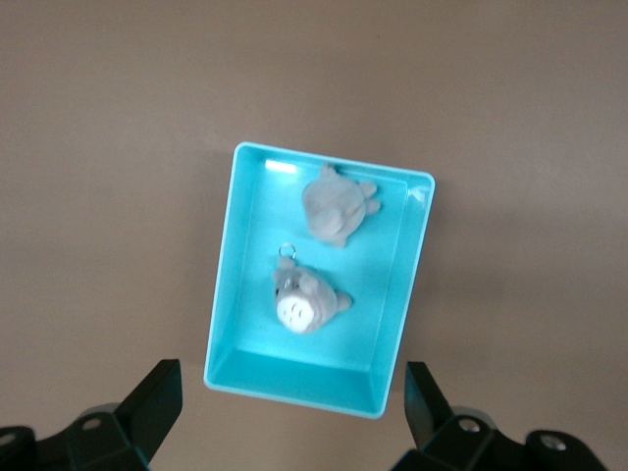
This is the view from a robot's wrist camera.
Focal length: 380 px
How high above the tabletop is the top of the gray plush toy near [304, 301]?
The top of the gray plush toy near [304, 301] is 7.6 centimeters above the tabletop.
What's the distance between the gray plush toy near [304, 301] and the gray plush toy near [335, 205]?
In the real scene, the gray plush toy near [304, 301] and the gray plush toy near [335, 205] are separated by 13.4 centimeters, point to point.
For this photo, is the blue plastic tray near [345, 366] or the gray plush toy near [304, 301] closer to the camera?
In the comparison between the blue plastic tray near [345, 366] and the gray plush toy near [304, 301], the closer to the camera is the gray plush toy.
